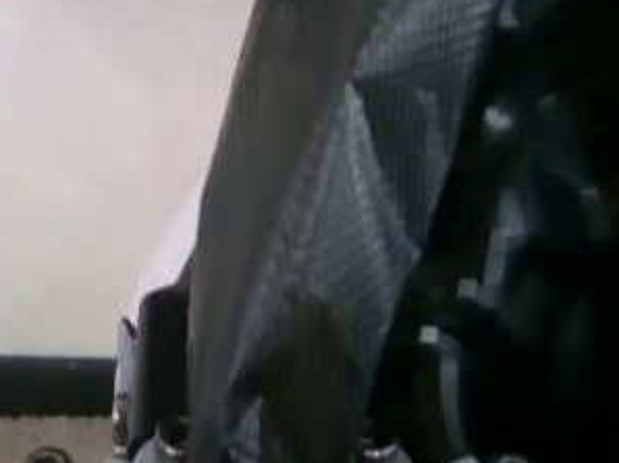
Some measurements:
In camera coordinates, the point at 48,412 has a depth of 56 centimetres.
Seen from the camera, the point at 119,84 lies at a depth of 44 centimetres.
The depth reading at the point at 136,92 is 45 centimetres.
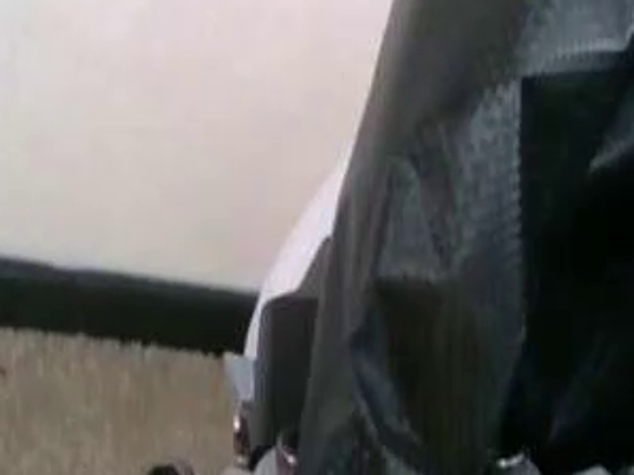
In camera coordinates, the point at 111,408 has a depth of 49 centimetres.
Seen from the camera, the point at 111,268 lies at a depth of 50 centimetres.
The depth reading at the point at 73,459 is 46 centimetres.
